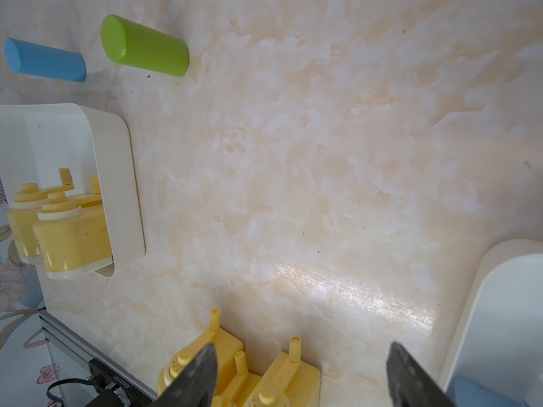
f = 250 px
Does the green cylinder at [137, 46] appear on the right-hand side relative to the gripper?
nope
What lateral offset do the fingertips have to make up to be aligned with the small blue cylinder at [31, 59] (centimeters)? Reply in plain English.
Seen from the wrist camera, the small blue cylinder at [31, 59] is offset from the fingertips by 27.9 cm left.
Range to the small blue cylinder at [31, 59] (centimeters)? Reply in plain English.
Measured from the camera, the small blue cylinder at [31, 59] is 25.8 cm away.
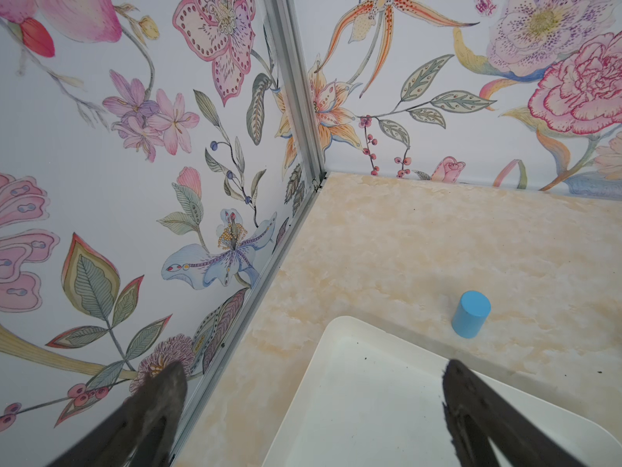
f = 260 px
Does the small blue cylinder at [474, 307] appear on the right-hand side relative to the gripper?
yep
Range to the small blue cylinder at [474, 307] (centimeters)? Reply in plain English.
Measured from the camera, the small blue cylinder at [474, 307] is 28.6 cm away.
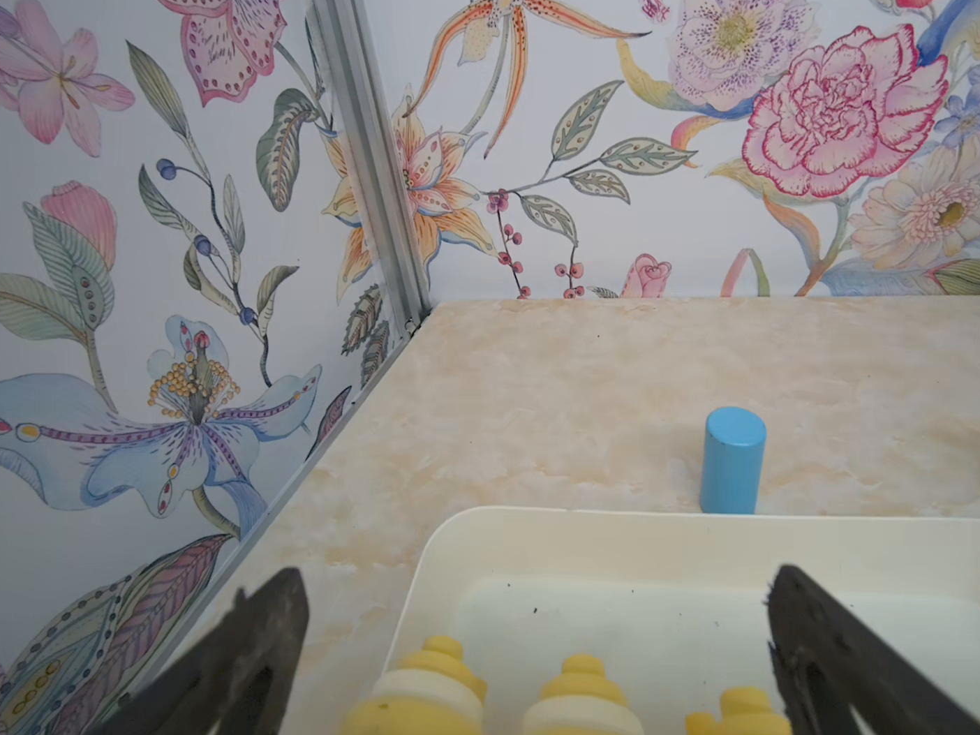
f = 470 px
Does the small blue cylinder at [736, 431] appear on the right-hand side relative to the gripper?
yep
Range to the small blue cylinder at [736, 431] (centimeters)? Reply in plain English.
Measured from the camera, the small blue cylinder at [736, 431] is 24.5 cm away.
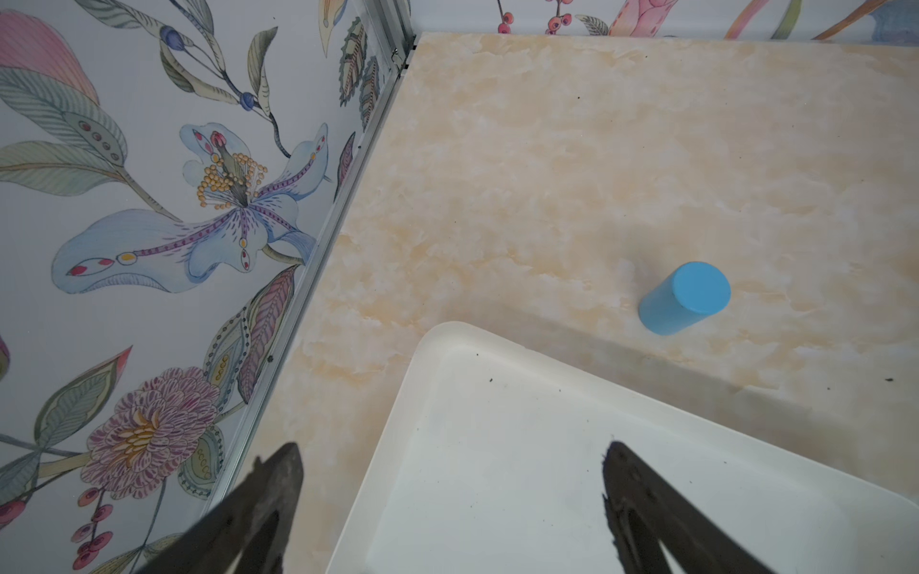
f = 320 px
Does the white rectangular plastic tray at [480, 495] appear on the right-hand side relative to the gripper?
yep
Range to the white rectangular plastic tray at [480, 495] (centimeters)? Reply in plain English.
Measured from the camera, the white rectangular plastic tray at [480, 495] is 21.4 cm away.
